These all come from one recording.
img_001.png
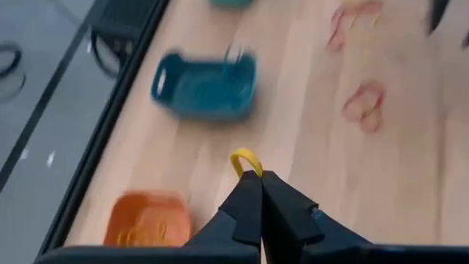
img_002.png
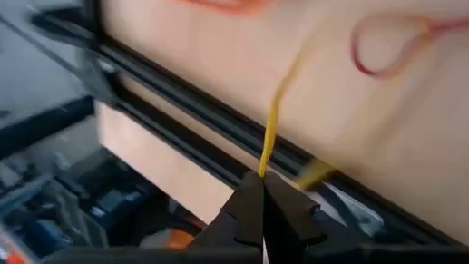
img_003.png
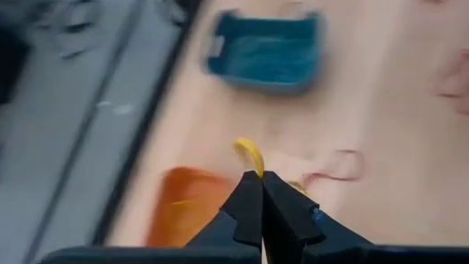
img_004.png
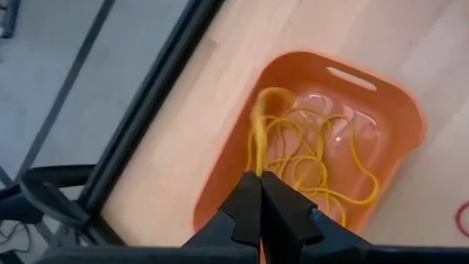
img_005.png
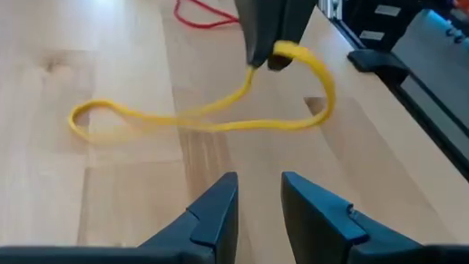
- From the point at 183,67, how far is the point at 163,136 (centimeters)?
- 6.8 centimeters
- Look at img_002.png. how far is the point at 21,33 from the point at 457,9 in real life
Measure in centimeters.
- 267.8 centimeters
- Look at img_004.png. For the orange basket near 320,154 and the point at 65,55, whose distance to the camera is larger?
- The point at 65,55
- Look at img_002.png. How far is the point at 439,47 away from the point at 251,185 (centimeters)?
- 15.2 centimeters
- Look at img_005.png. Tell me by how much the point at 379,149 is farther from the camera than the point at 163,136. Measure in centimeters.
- 3.3 centimeters
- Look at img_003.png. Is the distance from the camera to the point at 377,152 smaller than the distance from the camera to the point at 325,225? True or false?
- False
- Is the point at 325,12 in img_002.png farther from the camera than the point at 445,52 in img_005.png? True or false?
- False
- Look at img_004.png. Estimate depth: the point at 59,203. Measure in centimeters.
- 29.3 centimeters
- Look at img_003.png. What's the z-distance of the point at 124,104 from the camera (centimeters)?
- 165.2 centimeters
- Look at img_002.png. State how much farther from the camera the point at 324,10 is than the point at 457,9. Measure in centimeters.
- 3.6 centimeters
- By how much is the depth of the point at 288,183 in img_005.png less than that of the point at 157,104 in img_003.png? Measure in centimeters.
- 39.1 centimeters
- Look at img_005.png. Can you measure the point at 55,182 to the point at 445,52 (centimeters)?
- 316.7 centimeters
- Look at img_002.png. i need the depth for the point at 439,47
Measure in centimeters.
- 16.9 centimeters
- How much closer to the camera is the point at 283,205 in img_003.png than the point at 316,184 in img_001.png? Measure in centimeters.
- 32.6 centimeters
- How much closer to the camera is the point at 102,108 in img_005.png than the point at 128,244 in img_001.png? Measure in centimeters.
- 23.5 centimeters
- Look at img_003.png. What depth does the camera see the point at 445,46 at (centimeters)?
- 35.4 centimeters
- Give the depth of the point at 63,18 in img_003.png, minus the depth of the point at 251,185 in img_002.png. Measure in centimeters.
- 198.1 centimeters
